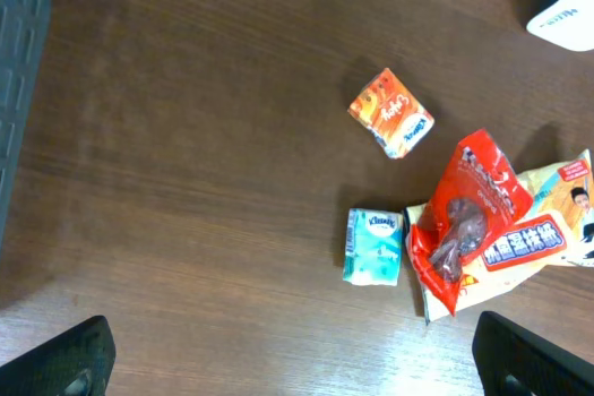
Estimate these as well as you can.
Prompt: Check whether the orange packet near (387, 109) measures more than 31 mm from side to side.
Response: yep

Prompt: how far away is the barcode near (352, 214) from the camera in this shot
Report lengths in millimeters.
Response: 374 mm

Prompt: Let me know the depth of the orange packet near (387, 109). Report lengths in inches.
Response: 14 in

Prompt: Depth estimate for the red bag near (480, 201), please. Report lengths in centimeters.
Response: 35 cm

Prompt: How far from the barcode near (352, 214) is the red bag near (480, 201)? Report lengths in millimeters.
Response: 122 mm

